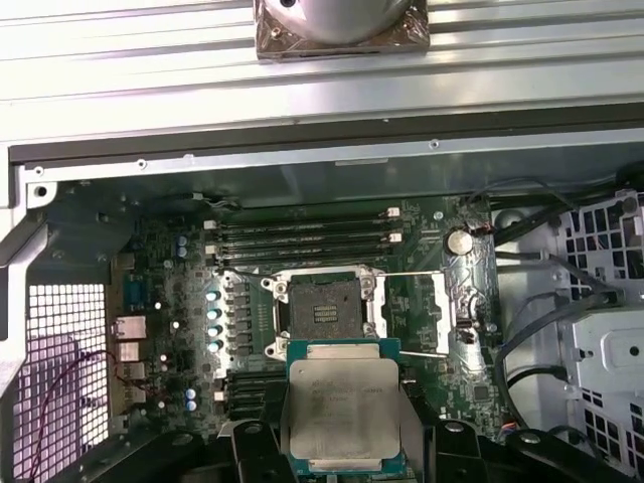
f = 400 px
What's the front-to-back distance from the spot at pixel [399, 405] to the spot at pixel [301, 190], relative to the camera?
5.6 inches
Is the spot at pixel [464, 382] more in the foreground than the spot at pixel [333, 391]?
No
How far is the cpu cover at [419, 312] from where the picture was taken?
12.8 inches
For the spot at pixel [460, 290] and the spot at pixel [570, 338], whose distance to the camera is larger?
The spot at pixel [460, 290]
How far apart are the spot at pixel [460, 290] and the cpu cover at [419, 312] in real space, point to point?
1.5 inches
What's the camera's distance to the spot at pixel [234, 361]?
12.8 inches
